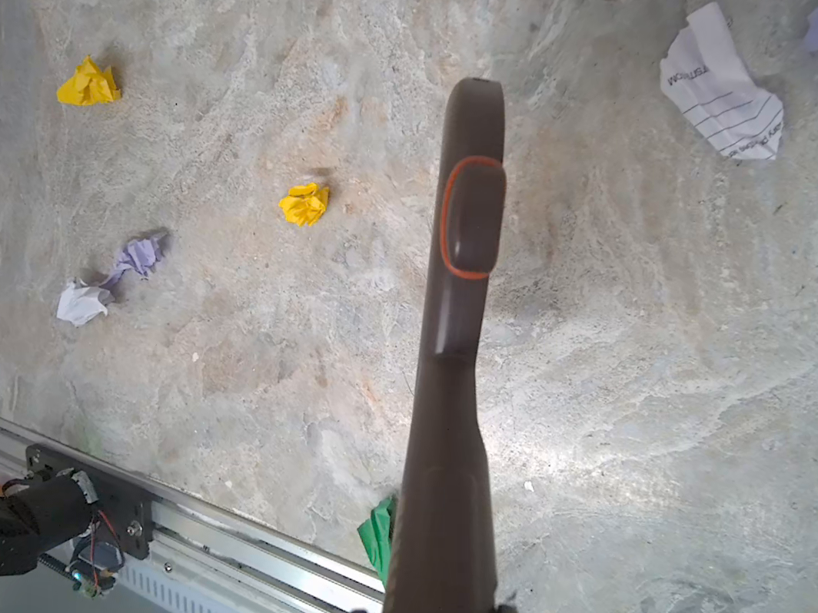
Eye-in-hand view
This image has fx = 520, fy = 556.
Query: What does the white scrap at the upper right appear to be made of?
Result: It appears to be made of paper.
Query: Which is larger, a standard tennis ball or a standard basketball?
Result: A standard basketball is larger than a standard tennis ball.
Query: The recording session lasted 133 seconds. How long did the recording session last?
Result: The recording session lasted 133 seconds.
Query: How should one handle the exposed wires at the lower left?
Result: Avoid pulling or touching them
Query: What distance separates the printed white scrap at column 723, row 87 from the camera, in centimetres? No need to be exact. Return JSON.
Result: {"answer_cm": 25}
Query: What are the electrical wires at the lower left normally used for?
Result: Carrying electrical current or signals
